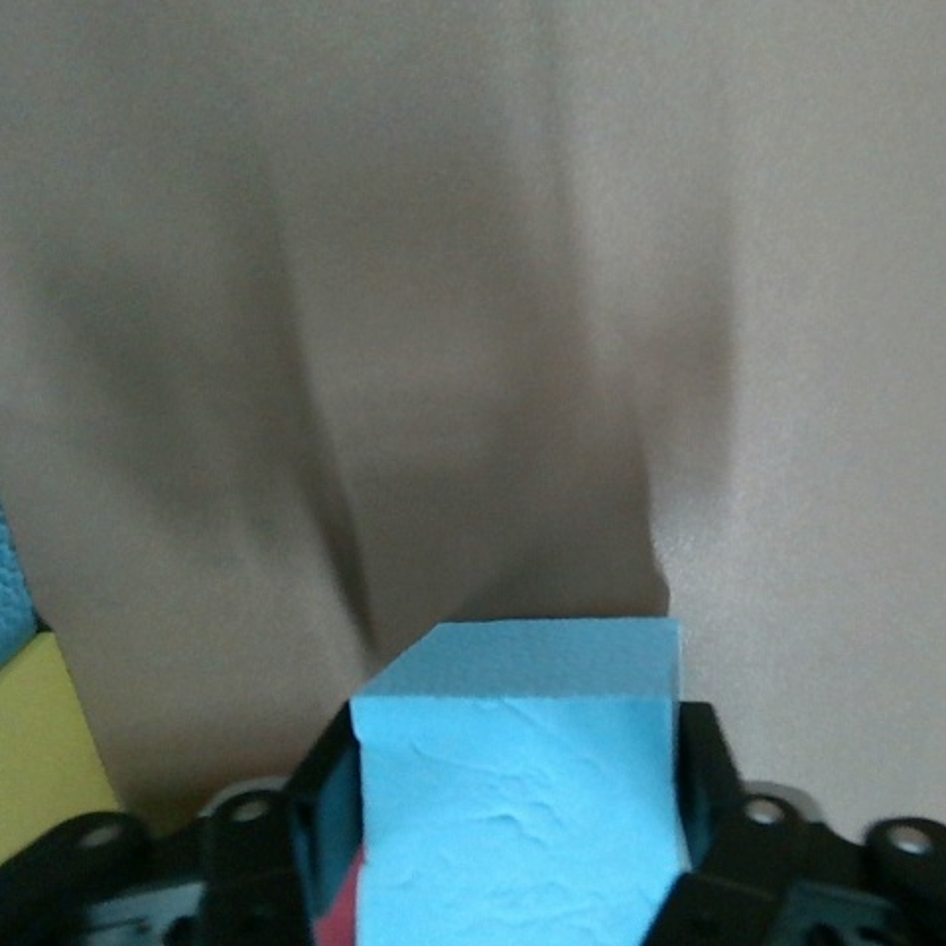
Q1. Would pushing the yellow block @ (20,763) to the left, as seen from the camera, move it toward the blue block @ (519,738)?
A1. no

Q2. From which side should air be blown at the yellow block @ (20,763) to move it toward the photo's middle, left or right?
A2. left

